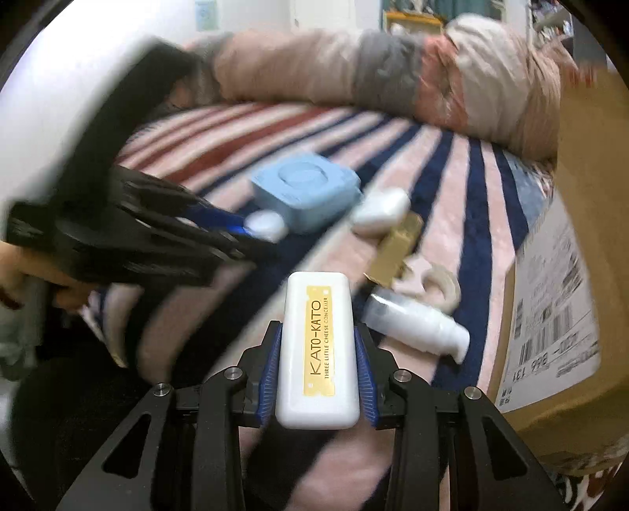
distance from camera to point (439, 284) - 14.3cm.
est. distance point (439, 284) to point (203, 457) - 15.4cm.
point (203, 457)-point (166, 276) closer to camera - Point (203, 457).
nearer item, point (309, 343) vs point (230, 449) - Point (230, 449).
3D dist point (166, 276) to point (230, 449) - 7.7cm.
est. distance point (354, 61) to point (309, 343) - 58.1cm.
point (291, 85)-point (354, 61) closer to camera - Point (354, 61).
